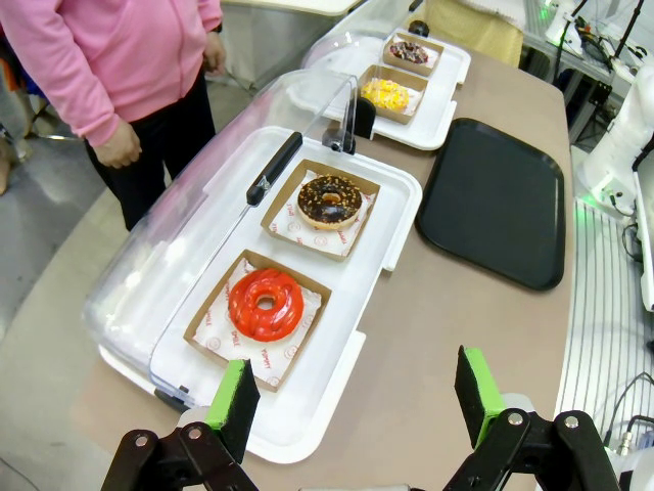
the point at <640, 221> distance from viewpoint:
26.5 inches
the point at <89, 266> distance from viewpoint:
57.6 inches
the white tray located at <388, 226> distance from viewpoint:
21.5 inches
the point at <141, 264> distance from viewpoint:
11.4 inches
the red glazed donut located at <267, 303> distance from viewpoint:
17.7 inches
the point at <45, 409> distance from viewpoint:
44.0 inches
